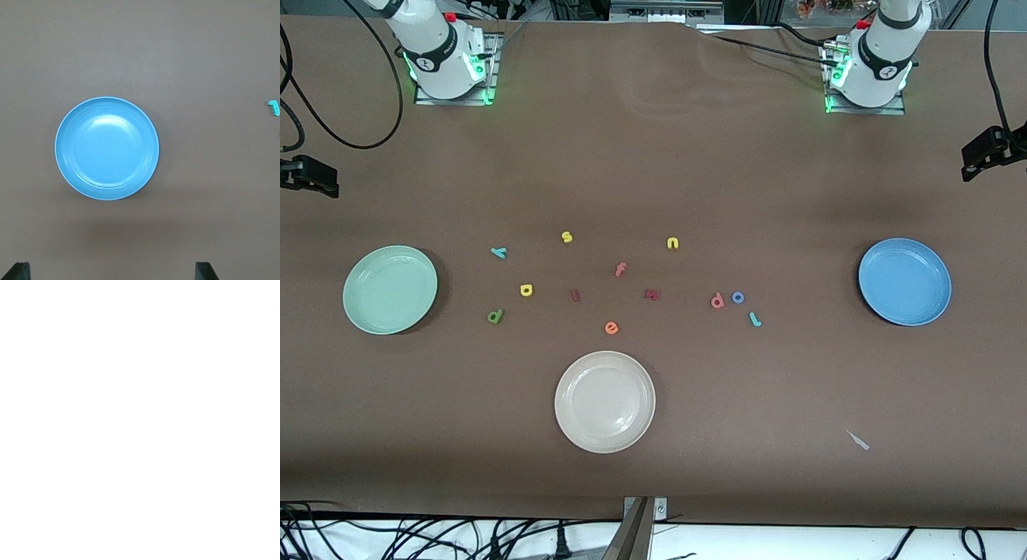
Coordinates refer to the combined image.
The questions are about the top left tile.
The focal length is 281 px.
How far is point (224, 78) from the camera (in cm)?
53.4
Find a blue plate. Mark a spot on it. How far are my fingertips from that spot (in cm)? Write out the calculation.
Where the fingertips would meet: pixel (113, 268), depth ≈ 16.4 cm
Blue plate: pixel (107, 149), depth ≈ 54.8 cm
Forward = object depth − fingertip depth = 54.8 − 16.4 = 38.4 cm
Right of the fingertips ≈ -3.6 cm
Down from the fingertips ≈ -8.9 cm
Straight-line distance = √(forward² + right² + down²) = √(38.4² + (-3.6)² + (-8.9)²) = 39.6 cm
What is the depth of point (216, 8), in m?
0.516
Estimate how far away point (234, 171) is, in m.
0.559
